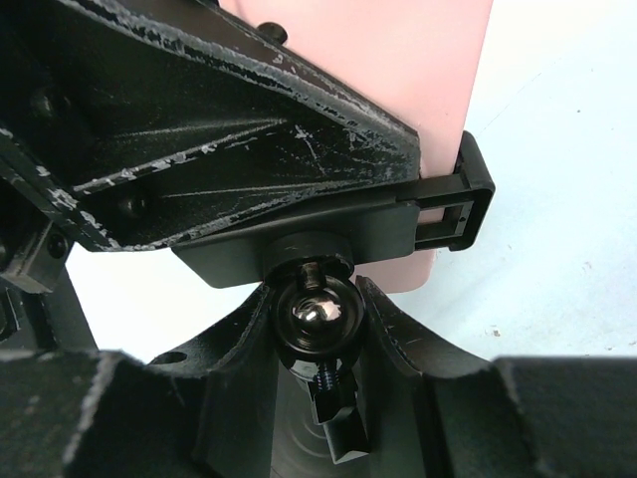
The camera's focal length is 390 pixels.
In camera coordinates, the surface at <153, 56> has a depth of 7.1 centimeters.
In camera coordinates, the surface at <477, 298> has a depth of 28.1 centimeters.
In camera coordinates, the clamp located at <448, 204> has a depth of 10.6 centimeters.
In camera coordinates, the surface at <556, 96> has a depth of 34.5 centimeters.
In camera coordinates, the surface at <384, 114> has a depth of 8.7 centimeters.
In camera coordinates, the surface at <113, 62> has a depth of 7.2 centimeters.
